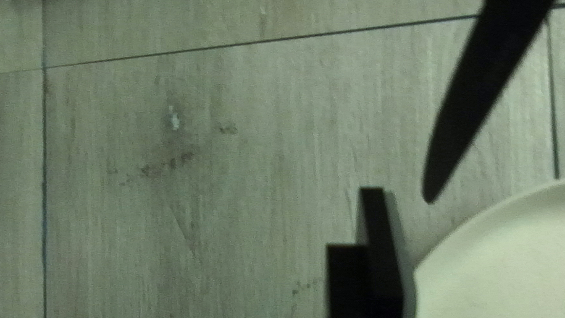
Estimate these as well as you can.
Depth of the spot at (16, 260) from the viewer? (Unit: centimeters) 44.4
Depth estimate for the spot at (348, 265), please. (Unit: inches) 5.0
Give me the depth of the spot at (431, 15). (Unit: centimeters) 36.9
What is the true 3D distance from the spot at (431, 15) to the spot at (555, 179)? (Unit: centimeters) 11.0
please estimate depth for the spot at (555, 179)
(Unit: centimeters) 33.7
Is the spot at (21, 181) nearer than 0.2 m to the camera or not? No
